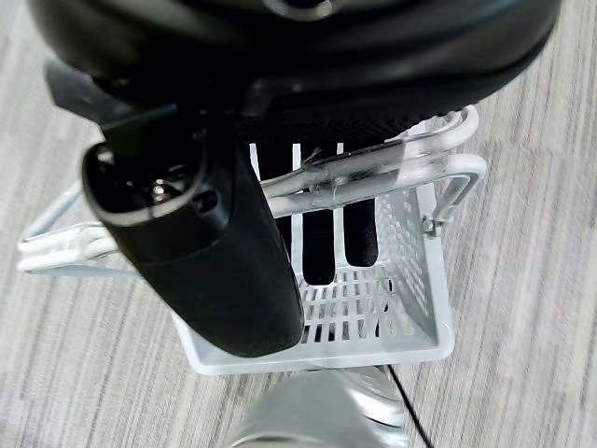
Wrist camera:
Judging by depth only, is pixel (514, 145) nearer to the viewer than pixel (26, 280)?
yes

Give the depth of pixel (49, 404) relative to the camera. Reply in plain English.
The depth is 698 mm.

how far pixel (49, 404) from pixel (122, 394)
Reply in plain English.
214 mm

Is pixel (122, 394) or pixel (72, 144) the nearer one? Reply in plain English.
It's pixel (122, 394).

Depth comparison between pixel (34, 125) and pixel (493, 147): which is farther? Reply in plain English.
Pixel (34, 125), I'd say.

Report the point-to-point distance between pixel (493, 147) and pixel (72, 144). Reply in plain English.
I get 1051 mm.

